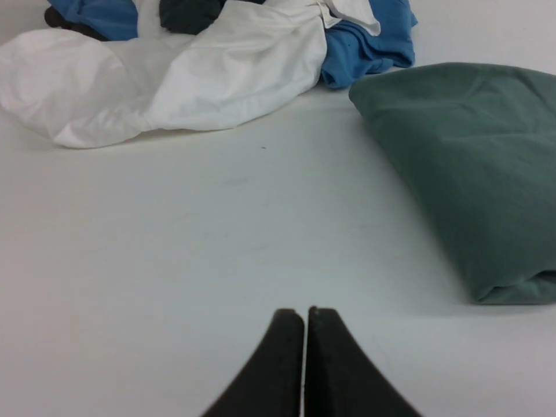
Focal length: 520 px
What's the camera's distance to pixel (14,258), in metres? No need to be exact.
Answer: 0.33 metres
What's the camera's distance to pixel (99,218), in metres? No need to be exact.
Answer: 0.36 metres
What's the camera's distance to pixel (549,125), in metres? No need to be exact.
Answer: 0.37 metres
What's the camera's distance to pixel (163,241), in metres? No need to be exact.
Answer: 0.34 metres
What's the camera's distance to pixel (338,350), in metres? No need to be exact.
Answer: 0.09 metres
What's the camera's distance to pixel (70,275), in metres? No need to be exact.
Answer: 0.32 metres
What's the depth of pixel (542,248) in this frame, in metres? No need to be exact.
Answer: 0.28 metres
